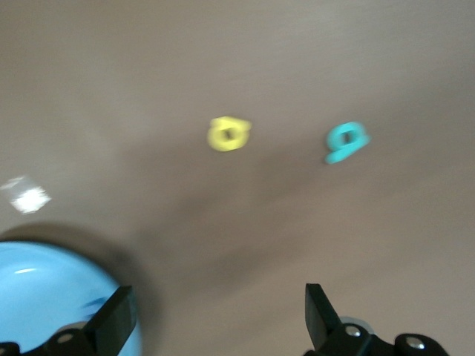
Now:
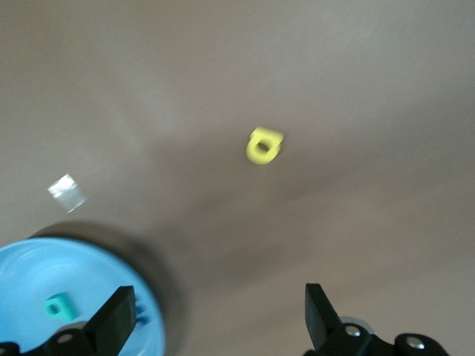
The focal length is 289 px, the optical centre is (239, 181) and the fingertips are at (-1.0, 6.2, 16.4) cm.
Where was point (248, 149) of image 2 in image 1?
[209, 137]
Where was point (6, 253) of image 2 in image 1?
out of view
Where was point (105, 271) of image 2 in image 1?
[76, 277]
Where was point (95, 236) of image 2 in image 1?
[62, 240]
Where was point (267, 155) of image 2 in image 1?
[234, 143]
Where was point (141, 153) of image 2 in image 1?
[105, 156]
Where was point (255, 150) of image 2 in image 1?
[219, 137]
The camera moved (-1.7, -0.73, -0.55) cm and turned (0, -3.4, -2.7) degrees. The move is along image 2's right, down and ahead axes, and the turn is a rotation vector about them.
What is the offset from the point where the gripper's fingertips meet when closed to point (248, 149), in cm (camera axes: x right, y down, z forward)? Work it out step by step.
Match in image 1: (209, 137)
Lens distortion: small
Without the rotation = (209, 137) rotated by (0, 3.4, 2.7) degrees = (228, 136)
Shift in x = 228 - 248 = -20 px
Pixels from centre = 228 - 239 = -11 px
Depth = (focal length · move right - pixels from centre · move ahead) / shift = (289 · (-1.7) - (-11) · (-0.55)) / (-20) = (-491.3 - 6.05) / (-20) = -497.35 / (-20) = 24.9 cm
Right of the camera = (x - centre x) · depth / focal length = (248 - 239) · 24.9 / 289 = 0.8 cm
Down from the camera = (y - centre y) · depth / focal length = (149 - 181) · 24.9 / 289 = -2.8 cm
Offset = (right, down, depth) - fingertips = (0.8, -2.8, 24.9) - (-1.0, 6.2, 16.4) = (1.8, -9.0, 8.5) cm
Would closing now pinch that exact spot? no
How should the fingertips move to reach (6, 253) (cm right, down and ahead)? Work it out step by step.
Match in image 1: out of view, so can't triangulate
Estimated depth ≈ 27.0 cm
Right of the camera ≈ -22.1 cm
Down from the camera ≈ 6.8 cm
Offset = (right, down, depth) - fingertips = (-22.1, 6.8, 27.0) - (-1.0, 6.2, 16.4) = (-21.1, 0.6, 10.6) cm
Would closing now pinch that exact spot? no
